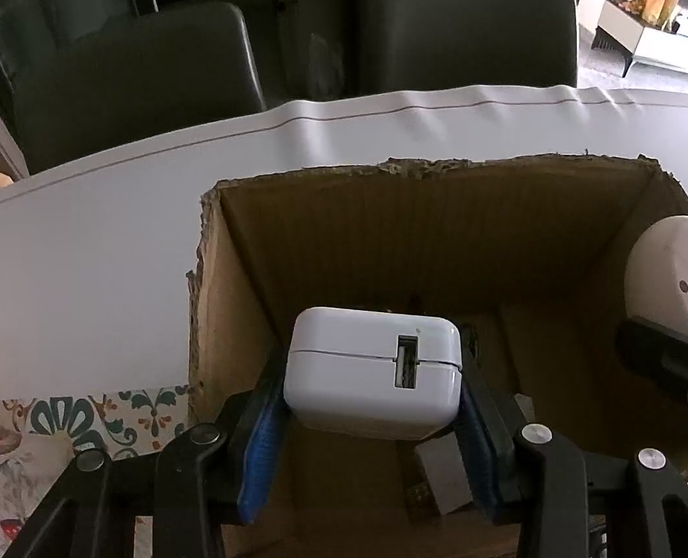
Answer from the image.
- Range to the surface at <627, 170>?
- around 16.0 centimetres
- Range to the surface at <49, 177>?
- around 39.5 centimetres
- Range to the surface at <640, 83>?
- around 172.3 centimetres
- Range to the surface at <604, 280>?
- around 23.0 centimetres
